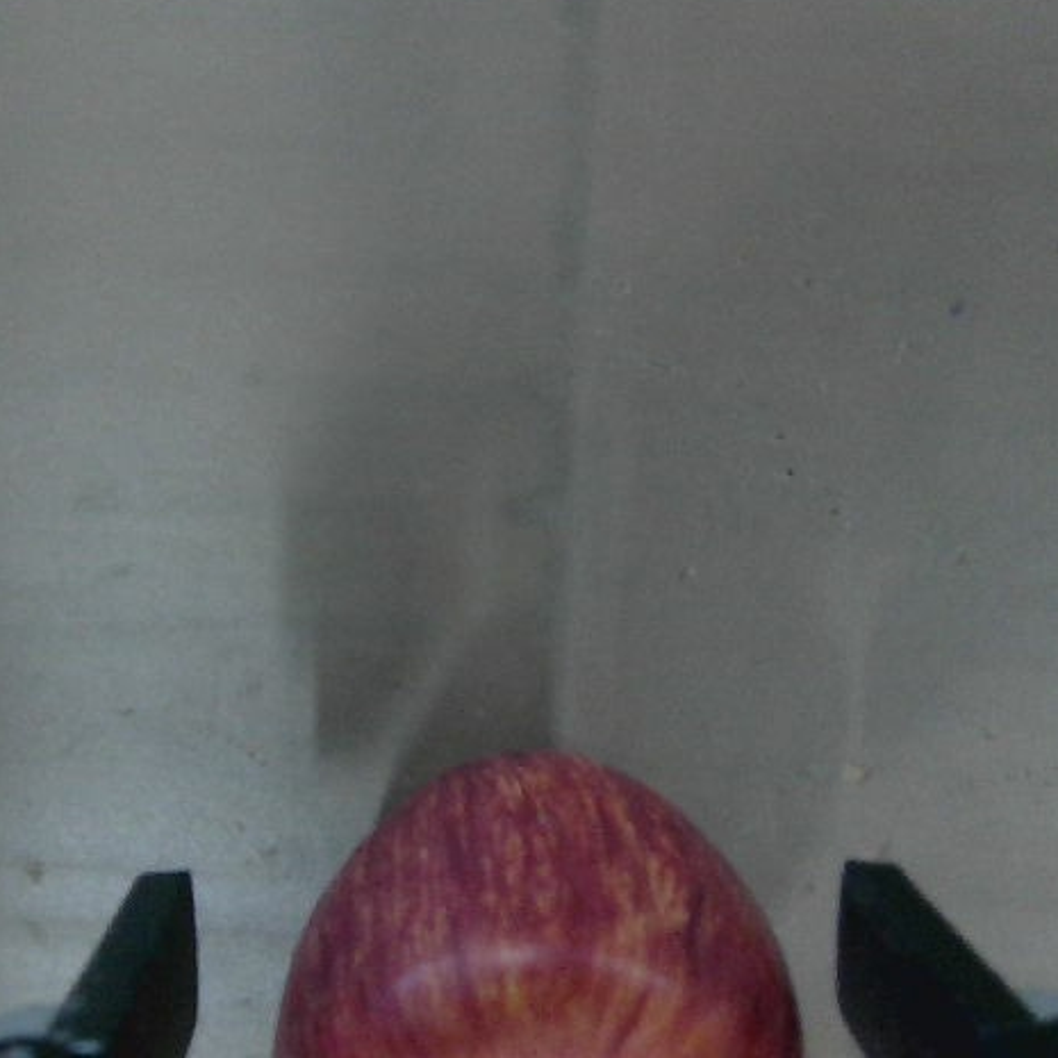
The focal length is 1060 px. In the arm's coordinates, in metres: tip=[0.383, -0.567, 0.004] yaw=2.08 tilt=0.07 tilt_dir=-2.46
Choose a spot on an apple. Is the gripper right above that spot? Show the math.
Apple: at (535, 911)
Where the gripper would land: (510, 890)
Offset right in the picture ≈ 0.001 m
Offset up in the picture ≈ 0.021 m
Picture right, in the arm's axes = (cos(yaw), sin(yaw)) = (cos(2.08), sin(2.08)) = (-0.487, 0.873)
Picture up, in the arm's axes = (-sin(yaw), cos(yaw)) = (-0.873, -0.487)
Move = offset right * picture right + offset up * picture up = 0.001 * (-0.487, 0.873) + 0.021 * (-0.873, -0.487) = (-0.019, -0.009) m
Goal = tip + move = (0.383, -0.567) + (-0.019, -0.009) = (0.364, -0.576) m
Length of the move = sqrt((-0.019)^2 + (-0.009)^2) = 0.021 m
Lined up (within 0.02 m)? 0.021 >= 0.02, so no
